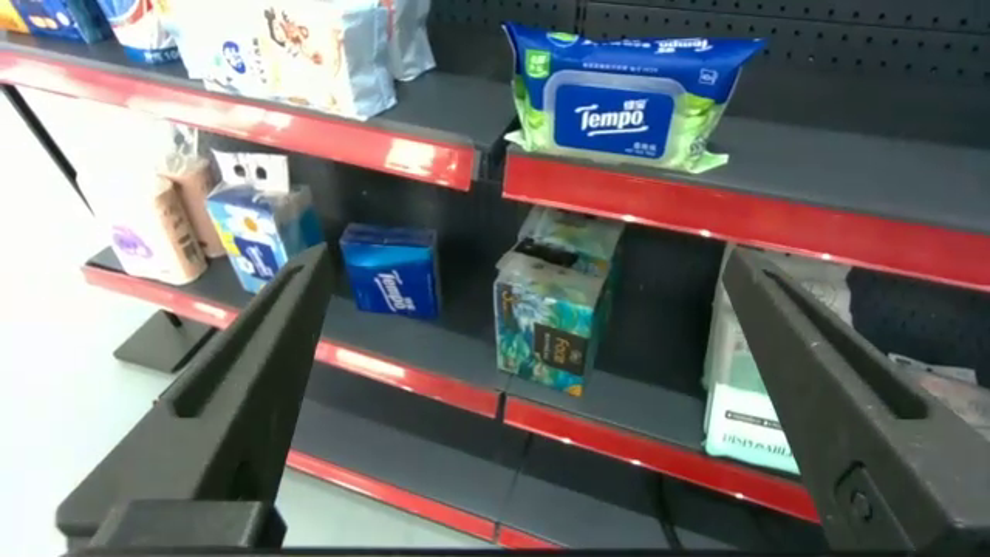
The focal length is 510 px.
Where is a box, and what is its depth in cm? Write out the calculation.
Position in the image: (390, 254)
Edges: (347, 267), (438, 275)
Size in the image = √((438 - 347)² + (275 - 267)²) = 91 px
Physical size ≈ 15.5 cm
Distance from the camera = focal length × physical size / size in the image = 510 × 15.5 / 91 = 86.9 cm
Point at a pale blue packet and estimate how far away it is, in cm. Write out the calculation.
Position in the image: (621, 99)
Edges: (514, 92), (724, 105)
Size in the image = √((724 - 514)² + (105 - 92)²) = 210 px
Physical size ≈ 17.6 cm
Distance from the camera = focal length × physical size / size in the image = 510 × 17.6 / 210 = 42.7 cm
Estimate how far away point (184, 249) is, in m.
1.030
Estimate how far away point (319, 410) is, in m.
1.215
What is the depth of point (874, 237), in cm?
39.8
